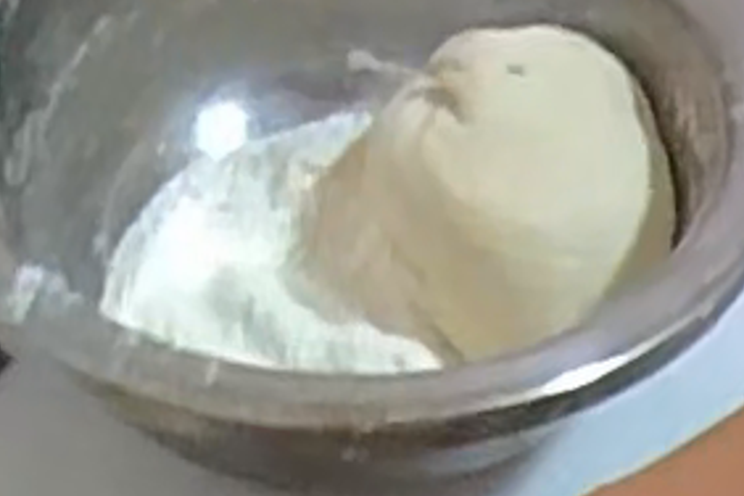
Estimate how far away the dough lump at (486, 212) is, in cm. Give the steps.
Edges: (369, 325), (628, 68)
Actual size ≈ 12.4 cm
Apparent size = √((628 - 369)² + (325 - 68)²) = 365 px
Focal length ≈ 1660 px
Depth = focal length × actual size / apparent size = 1660 × 12.4 / 365 = 56.4 cm
